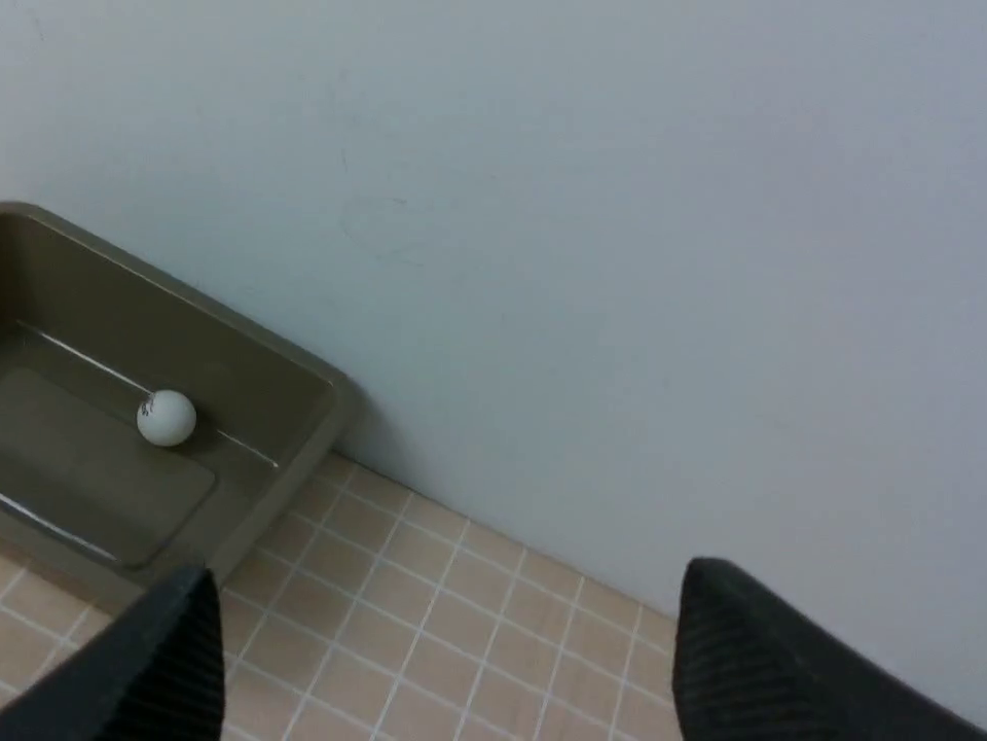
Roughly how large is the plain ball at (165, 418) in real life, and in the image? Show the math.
Real size ~ 3.9 cm
Endpoints: (137, 418), (195, 418)
Size in the image = 195 - 137 = 58 px
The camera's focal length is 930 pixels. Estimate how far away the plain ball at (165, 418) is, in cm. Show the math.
Depth = focal length * real size / size in the image = 930 * 3.9 / 58 = 62.5 cm
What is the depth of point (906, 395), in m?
0.512
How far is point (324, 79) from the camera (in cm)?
51.6
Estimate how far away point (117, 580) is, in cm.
49.9
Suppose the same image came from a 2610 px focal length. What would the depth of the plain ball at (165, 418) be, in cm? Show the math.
Depth = focal length * real size / size in the image = 2610 * 3.9 / 58 = 175.5 cm
